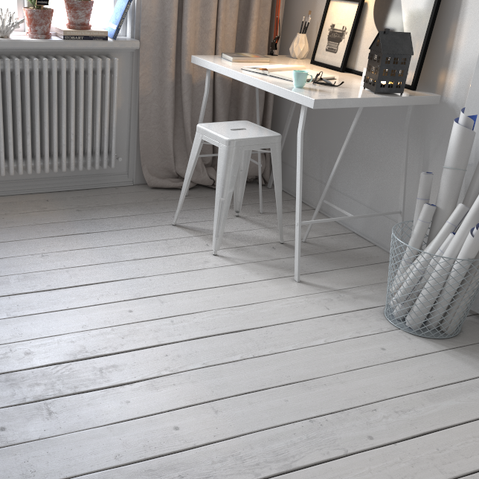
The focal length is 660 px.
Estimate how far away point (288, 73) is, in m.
3.019
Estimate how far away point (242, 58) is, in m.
3.369
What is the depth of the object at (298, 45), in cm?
352.8
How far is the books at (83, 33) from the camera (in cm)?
343.5
